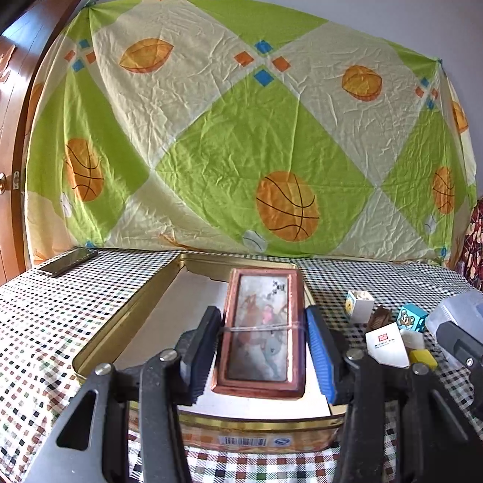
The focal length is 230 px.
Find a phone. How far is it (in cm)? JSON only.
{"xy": [79, 255], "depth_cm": 40.0}
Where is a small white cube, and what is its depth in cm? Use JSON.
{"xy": [360, 302], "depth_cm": 28.2}
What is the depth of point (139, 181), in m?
0.454
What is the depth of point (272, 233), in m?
0.526
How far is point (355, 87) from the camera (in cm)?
43.9
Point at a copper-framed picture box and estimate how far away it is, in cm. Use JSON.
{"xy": [261, 356], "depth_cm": 9.7}
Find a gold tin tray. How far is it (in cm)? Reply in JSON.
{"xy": [205, 431], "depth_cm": 10.1}
